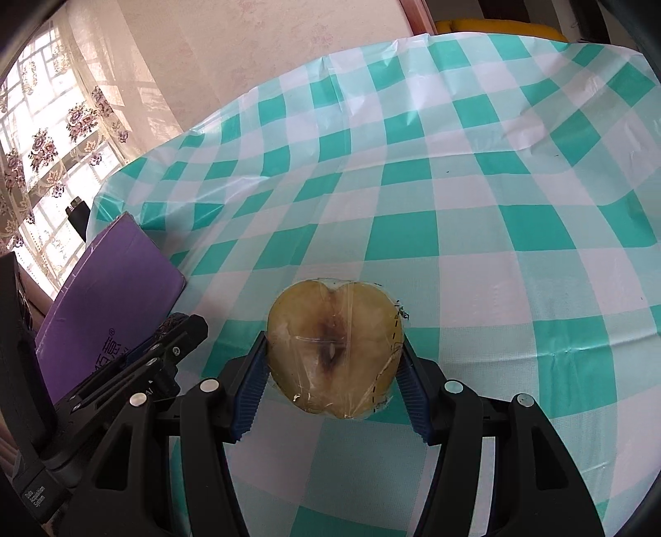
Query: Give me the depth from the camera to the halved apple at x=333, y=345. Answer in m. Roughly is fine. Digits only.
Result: 0.10
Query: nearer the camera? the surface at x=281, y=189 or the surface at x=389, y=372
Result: surface at x=389, y=372
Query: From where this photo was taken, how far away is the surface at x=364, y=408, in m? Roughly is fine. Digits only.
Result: 0.09
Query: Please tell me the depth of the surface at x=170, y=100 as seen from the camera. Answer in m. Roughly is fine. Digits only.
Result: 0.62
